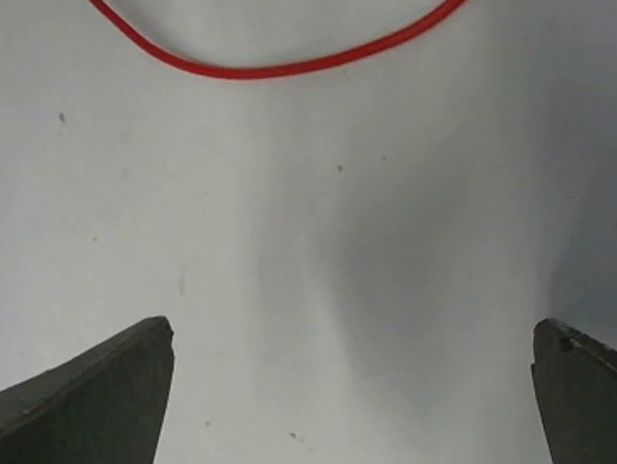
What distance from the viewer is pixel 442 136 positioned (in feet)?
0.525

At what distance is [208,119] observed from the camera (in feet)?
0.680

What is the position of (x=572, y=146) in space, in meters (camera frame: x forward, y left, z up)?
(0.141, -0.058, 0.019)

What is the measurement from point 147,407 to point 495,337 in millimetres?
84

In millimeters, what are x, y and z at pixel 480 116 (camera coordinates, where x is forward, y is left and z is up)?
(153, -41, 27)

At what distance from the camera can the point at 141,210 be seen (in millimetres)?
234

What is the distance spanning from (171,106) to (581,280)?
138mm

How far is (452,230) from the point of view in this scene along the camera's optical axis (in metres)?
0.162

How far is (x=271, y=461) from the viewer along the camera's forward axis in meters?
0.216

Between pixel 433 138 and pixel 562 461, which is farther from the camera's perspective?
pixel 433 138

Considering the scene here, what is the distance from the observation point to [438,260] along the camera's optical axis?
0.545 ft

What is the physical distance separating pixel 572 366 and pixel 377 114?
0.271 ft

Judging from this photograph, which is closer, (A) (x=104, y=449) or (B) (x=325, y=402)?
(A) (x=104, y=449)

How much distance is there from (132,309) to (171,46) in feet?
0.316

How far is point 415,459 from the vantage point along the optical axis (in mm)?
181

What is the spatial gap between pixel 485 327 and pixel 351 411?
53 mm

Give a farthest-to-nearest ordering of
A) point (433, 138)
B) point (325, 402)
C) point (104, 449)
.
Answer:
point (325, 402) > point (433, 138) > point (104, 449)

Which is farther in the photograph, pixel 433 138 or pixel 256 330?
pixel 256 330

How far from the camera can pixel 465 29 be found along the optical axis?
15.2 cm

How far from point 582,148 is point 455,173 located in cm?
3.1

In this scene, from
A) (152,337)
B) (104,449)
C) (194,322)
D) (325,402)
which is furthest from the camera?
(194,322)

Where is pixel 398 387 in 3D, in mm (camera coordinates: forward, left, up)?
(180, -25, -44)

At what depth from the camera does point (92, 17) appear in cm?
23.2
